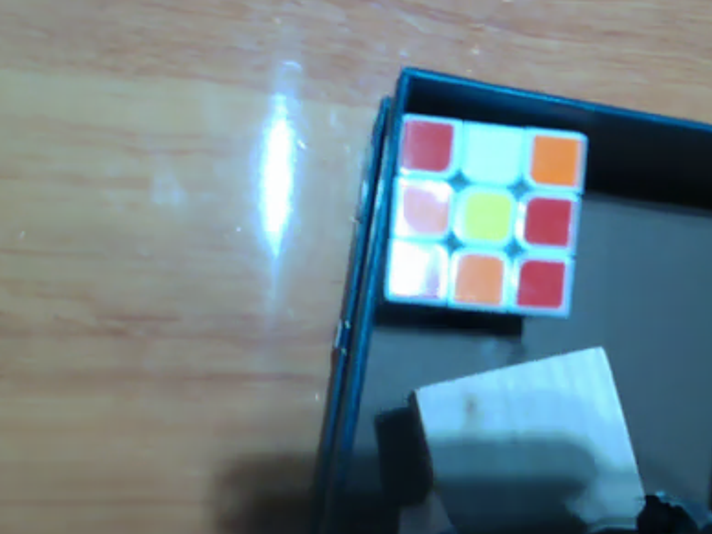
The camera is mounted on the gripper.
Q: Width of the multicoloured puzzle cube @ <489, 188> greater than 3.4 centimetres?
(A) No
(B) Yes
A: B
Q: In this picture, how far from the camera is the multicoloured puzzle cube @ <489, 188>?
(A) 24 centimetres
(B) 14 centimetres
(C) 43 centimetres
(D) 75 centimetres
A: A
